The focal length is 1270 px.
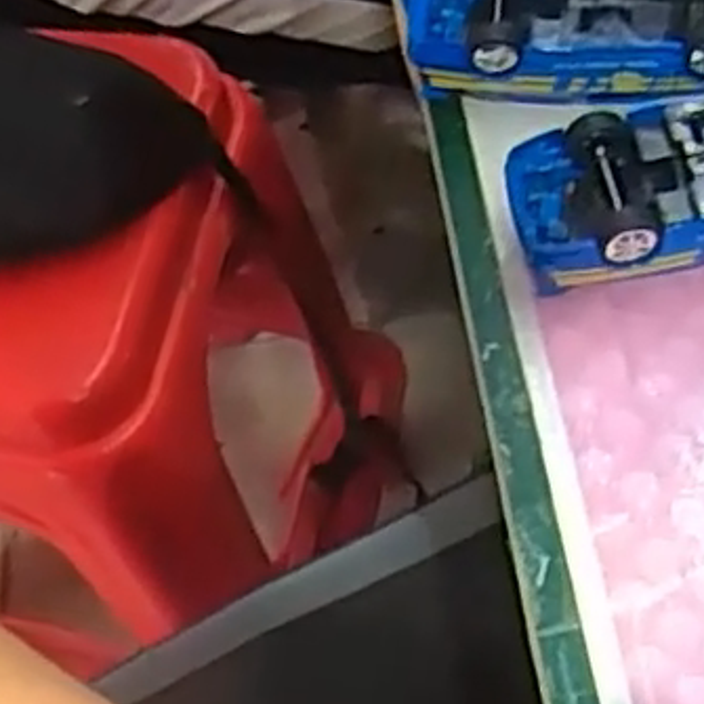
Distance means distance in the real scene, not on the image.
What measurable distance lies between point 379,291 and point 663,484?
0.987 meters

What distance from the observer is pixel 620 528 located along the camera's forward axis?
0.388 m

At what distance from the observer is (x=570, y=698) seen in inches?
14.27

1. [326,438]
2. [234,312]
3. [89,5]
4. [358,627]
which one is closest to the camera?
[358,627]

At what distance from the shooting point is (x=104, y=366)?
2.317 ft

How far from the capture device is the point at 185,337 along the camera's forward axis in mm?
789

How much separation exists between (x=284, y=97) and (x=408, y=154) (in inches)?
6.11

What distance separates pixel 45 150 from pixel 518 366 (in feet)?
1.351

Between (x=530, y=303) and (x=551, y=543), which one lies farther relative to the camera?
(x=530, y=303)

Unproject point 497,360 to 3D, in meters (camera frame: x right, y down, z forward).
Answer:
(0.048, 0.003, 0.422)

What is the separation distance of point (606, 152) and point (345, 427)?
25.34 inches

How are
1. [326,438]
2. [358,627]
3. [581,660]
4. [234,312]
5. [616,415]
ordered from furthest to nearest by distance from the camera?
[234,312] > [326,438] > [358,627] > [616,415] > [581,660]

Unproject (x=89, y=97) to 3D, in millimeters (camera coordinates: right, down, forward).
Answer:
(-148, -144, 719)

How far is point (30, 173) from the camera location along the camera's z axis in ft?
2.428

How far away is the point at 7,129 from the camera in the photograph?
2.424ft

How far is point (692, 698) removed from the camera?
1.165 feet

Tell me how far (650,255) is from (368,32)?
60.5 centimetres

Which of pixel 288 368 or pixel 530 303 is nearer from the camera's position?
pixel 530 303

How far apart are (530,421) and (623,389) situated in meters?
0.033

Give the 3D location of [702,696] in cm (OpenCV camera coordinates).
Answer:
(9.9, 9.7, 35.5)

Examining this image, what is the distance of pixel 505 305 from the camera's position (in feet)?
1.398

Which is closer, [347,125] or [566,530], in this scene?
[566,530]

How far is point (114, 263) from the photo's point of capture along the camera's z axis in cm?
71.7
